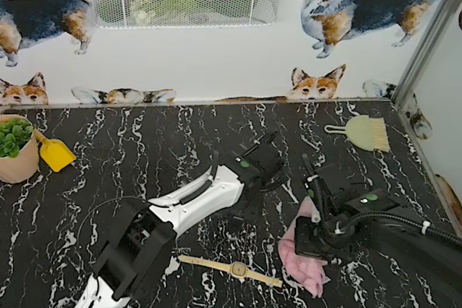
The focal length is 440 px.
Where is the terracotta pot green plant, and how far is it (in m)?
(9, 144), 0.967 m
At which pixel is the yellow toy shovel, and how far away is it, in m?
(54, 152), 1.120 m
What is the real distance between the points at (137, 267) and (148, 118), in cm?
65.2
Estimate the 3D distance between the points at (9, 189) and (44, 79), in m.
0.325
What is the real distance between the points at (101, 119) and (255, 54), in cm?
45.2
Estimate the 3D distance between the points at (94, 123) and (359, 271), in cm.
74.8
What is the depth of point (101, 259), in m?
0.641
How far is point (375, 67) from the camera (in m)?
1.205
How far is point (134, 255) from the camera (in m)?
0.632
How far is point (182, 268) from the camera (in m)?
0.932
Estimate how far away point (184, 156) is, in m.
1.126
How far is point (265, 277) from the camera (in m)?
0.918
